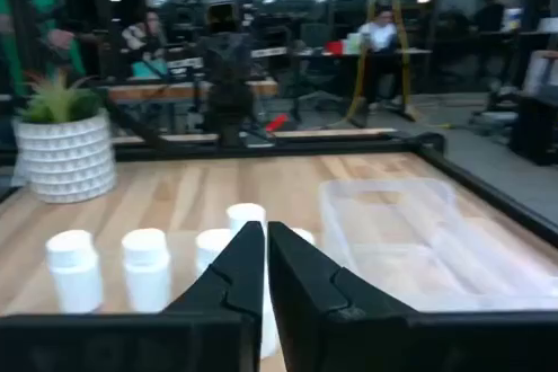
Prompt: From the fingertips, how would one move along the gripper's axes to arrive at the round cap at pixel (144, 241)? Answer in centimeters.
Response: Left 9.2 centimetres; down 10.9 centimetres; forward 18.6 centimetres.

